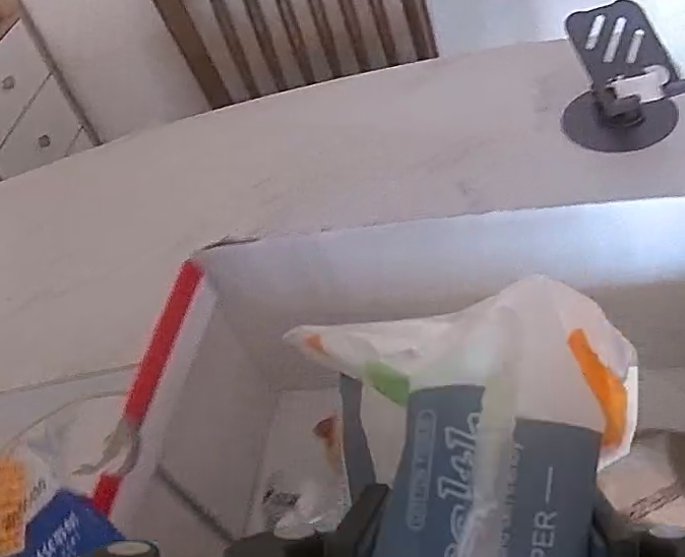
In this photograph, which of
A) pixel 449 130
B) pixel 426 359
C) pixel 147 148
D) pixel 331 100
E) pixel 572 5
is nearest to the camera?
pixel 426 359

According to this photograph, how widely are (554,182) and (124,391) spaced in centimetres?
31.6

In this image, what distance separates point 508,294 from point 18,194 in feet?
2.46

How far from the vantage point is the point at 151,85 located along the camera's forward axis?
4.708ft

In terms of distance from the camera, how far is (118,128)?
4.964 feet

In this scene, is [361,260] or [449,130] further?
[449,130]

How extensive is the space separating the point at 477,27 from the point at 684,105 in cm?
86.2

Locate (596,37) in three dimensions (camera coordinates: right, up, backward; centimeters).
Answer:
(16.2, 16.2, -46.5)

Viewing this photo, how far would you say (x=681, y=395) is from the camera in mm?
340

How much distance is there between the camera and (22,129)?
128.9 centimetres

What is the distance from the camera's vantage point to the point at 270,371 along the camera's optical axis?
0.42 m

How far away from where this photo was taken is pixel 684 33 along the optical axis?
4.072 ft

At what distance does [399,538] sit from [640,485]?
195 millimetres

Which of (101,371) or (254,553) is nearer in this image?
(254,553)

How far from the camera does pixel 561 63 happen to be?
581 millimetres

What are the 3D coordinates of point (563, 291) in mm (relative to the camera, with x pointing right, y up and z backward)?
(36, -2, -122)

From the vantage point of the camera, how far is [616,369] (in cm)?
11.8

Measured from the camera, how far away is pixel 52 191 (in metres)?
0.73

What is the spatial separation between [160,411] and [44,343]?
280 millimetres

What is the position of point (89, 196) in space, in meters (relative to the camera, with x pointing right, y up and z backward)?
(-0.242, 0.078, -0.693)

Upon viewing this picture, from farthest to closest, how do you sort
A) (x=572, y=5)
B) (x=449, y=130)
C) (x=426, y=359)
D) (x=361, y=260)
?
(x=572, y=5) → (x=449, y=130) → (x=361, y=260) → (x=426, y=359)

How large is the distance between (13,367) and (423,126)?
371mm

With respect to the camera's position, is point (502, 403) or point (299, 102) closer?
point (502, 403)
